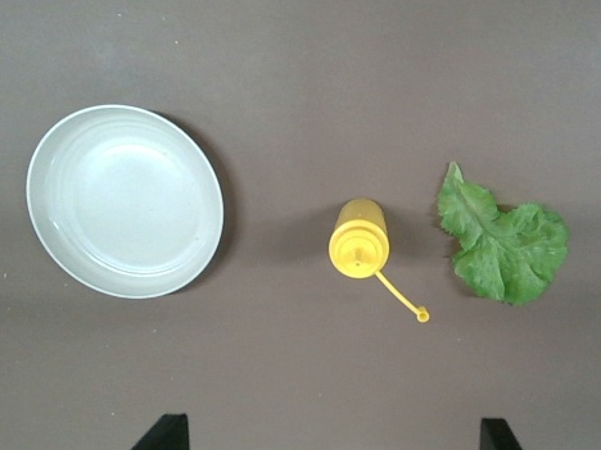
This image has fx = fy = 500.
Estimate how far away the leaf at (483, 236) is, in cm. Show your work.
Actual span: about 14.1 cm
Endpoints: (441, 216), (555, 272)
Span in the image = sqrt((555 - 441)^2 + (272 - 216)^2) = 127 px
Distance = focal length * actual span / span in the image = 500 * 14.1 / 127 = 55.5 cm
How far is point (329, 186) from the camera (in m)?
0.520
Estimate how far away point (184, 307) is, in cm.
55.4
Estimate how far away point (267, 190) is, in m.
0.521
